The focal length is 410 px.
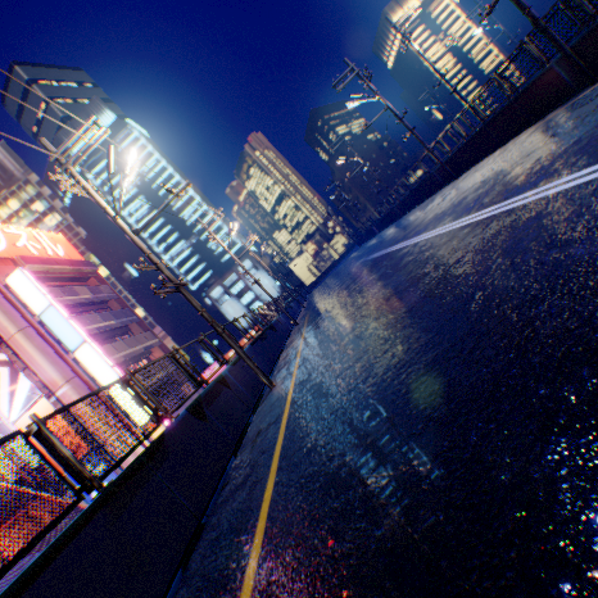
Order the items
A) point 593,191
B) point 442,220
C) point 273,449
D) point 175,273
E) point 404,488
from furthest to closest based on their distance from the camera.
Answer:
1. point 175,273
2. point 442,220
3. point 273,449
4. point 593,191
5. point 404,488

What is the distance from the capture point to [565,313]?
10.1ft

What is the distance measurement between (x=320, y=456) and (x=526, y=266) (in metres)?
3.09

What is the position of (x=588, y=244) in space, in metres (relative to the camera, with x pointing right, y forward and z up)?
(2.66, 3.74, 0.50)

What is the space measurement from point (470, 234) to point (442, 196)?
15183mm

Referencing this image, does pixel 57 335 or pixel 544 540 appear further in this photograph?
pixel 57 335

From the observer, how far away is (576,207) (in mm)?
4762

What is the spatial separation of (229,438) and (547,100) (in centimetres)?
1592

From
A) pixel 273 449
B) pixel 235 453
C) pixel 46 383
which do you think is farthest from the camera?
pixel 46 383

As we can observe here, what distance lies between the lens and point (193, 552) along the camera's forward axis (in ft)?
17.4

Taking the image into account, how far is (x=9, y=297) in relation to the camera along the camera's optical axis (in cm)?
2727

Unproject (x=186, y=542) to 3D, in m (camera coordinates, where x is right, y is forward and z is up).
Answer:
(-1.49, 5.54, -3.22)

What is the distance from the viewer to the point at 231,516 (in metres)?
5.30

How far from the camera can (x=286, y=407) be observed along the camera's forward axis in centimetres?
820

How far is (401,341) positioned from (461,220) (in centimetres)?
610

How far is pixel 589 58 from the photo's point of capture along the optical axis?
40.2 feet

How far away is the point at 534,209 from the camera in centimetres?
606

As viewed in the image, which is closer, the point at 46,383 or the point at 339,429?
the point at 339,429

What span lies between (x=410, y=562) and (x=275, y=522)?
84.2 inches

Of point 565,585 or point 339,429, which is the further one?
point 339,429

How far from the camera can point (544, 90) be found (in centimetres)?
1458

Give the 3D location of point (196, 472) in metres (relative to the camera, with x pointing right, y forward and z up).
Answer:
(-1.69, 6.89, -2.88)

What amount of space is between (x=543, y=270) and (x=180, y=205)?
81035 millimetres
